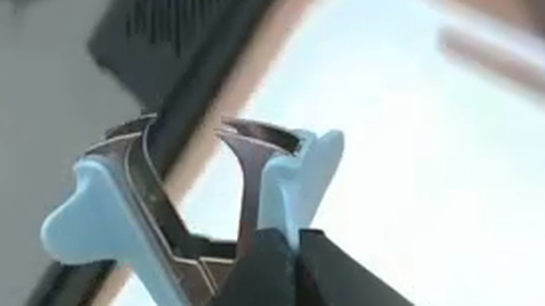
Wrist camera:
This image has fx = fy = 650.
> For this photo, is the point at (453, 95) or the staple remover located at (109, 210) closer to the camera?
staple remover located at (109, 210)
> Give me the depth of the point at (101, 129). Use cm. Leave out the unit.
126.2
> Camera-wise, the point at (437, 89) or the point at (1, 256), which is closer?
point at (437, 89)
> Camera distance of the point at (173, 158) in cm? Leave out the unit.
30.2
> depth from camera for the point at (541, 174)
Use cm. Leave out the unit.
26.0
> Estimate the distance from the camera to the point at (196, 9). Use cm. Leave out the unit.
62.9
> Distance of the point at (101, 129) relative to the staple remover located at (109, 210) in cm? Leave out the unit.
117.6
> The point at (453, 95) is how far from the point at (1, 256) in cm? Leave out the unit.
114.0
